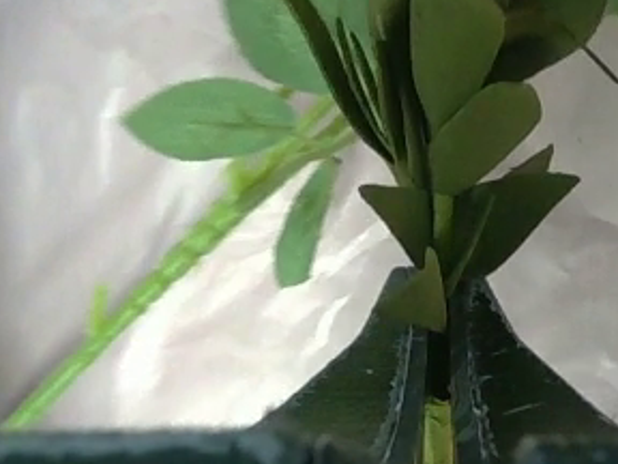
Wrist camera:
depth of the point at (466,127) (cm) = 11.5
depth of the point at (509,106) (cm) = 11.5
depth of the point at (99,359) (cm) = 25.8
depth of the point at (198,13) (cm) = 23.4
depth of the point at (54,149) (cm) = 25.4
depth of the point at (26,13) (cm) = 25.1
